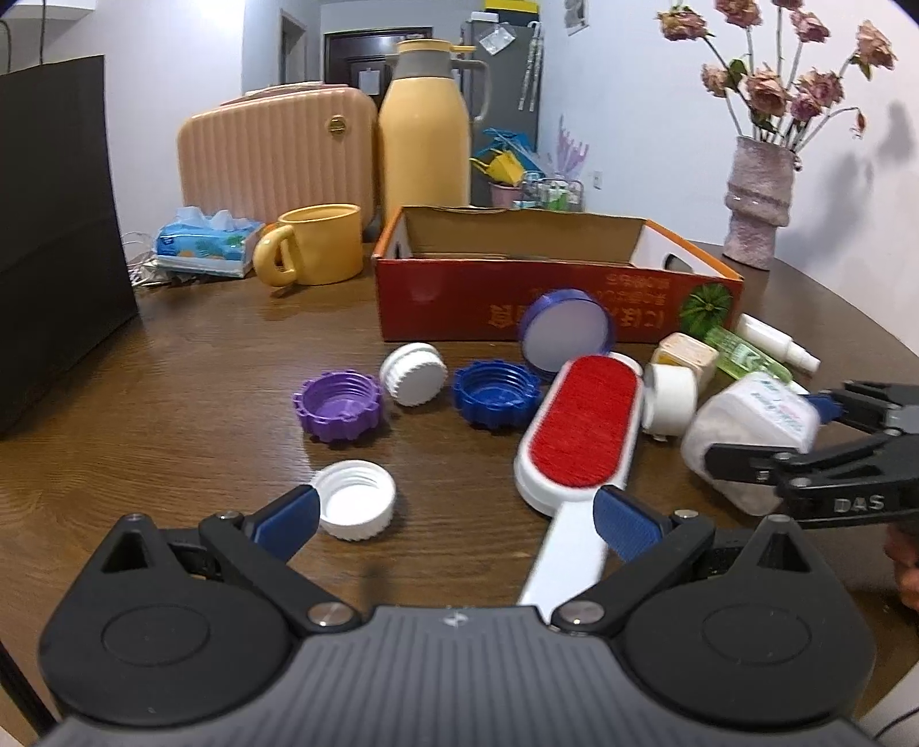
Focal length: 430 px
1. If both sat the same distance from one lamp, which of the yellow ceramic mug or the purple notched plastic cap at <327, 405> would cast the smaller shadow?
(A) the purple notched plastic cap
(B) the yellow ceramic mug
A
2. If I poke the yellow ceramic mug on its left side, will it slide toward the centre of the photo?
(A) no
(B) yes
B
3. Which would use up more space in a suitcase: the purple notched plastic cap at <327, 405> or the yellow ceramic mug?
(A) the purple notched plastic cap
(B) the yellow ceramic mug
B
